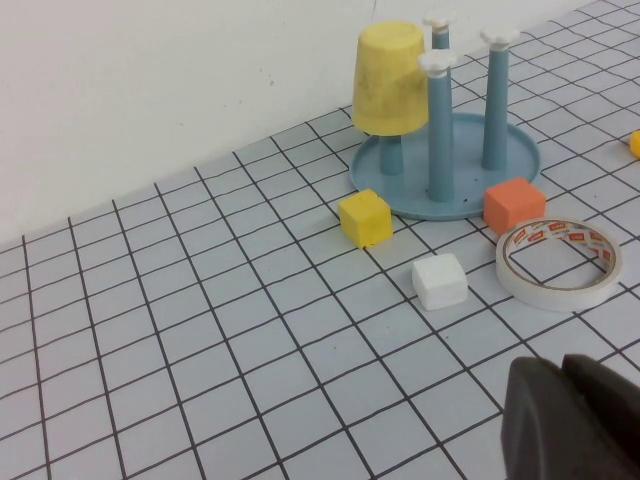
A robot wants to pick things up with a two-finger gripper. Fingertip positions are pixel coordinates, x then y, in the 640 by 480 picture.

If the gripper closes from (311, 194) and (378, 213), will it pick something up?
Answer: No

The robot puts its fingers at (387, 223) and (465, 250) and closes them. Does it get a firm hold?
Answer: No

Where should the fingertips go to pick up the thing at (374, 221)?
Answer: [[331, 217], [404, 240]]

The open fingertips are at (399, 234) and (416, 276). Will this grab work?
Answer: No

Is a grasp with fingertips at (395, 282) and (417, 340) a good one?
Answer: No

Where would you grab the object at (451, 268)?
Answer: [[405, 299], [473, 280]]

